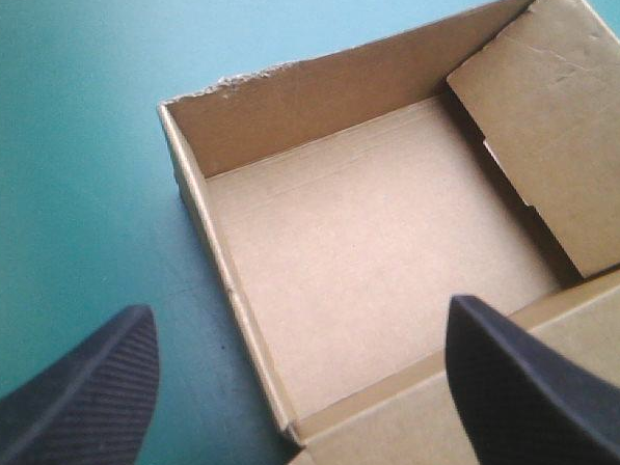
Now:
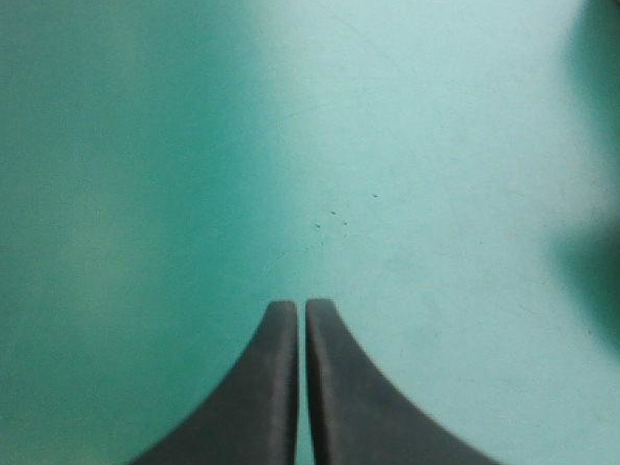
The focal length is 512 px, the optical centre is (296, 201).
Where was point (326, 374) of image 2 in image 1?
on the gripper
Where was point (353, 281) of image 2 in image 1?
out of view
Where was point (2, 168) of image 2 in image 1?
out of view
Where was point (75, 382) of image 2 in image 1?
out of view
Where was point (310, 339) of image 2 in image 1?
on the gripper
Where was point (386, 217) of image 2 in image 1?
out of view
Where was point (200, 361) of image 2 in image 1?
out of view
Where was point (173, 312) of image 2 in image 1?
out of view
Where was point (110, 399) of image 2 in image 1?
out of view
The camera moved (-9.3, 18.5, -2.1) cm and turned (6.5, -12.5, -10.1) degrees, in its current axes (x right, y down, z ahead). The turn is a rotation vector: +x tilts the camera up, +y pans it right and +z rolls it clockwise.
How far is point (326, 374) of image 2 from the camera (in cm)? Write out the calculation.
Same point in image 1: it moves with the camera, so can't triangulate
Depth ≈ 8.4 cm
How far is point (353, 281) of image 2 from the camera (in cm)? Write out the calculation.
Same point in image 1: out of view, so can't triangulate
Depth ≈ 29.2 cm
